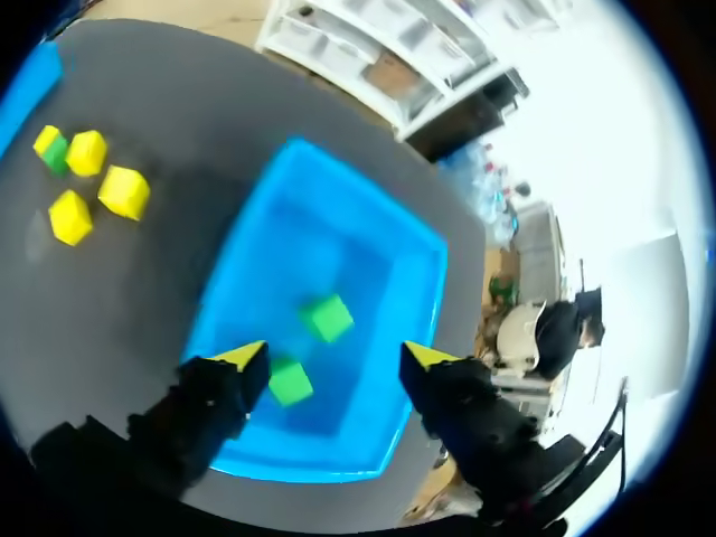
camera range to the spot at x=282, y=429 (m): 0.171
range the spot at x=478, y=138 to the spot at x=448, y=167 (m): 0.314
farther one between the spot at x=209, y=79 and the spot at x=285, y=78: spot at x=285, y=78
